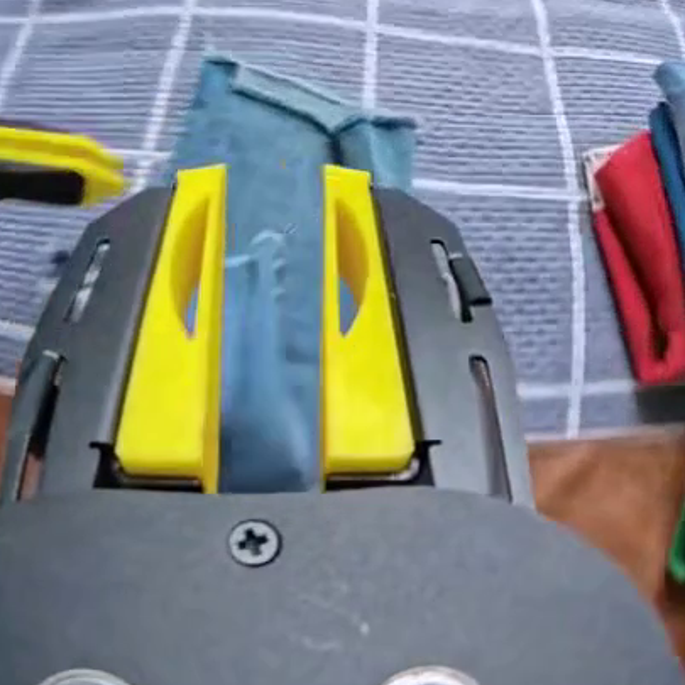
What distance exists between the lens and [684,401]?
357 mm

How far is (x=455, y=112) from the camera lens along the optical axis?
37.0 centimetres

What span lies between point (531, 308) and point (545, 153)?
0.443ft

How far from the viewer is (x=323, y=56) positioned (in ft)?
1.20

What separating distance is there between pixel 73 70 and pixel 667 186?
53.5cm

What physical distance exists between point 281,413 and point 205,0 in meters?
0.38

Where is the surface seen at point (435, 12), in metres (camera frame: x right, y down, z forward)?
(0.098, -0.305, 0.375)

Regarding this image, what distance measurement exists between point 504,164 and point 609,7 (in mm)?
250

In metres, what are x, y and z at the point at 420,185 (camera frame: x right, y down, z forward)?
(0.063, -0.121, 0.360)

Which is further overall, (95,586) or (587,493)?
(587,493)

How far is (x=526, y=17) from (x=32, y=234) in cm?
50.7

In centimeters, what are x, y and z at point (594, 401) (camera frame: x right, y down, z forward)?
(19.5, 5.6, 35.6)

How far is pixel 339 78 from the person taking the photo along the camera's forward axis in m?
0.36

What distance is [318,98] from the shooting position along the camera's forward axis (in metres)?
0.36

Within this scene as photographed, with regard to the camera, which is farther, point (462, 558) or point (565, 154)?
point (565, 154)

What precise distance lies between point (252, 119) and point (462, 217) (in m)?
0.19

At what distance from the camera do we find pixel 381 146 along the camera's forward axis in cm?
35.9

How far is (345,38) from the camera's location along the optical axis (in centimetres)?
36.7

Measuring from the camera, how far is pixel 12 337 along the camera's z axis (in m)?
0.33

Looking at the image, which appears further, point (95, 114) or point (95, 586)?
point (95, 114)

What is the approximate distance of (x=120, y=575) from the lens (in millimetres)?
50
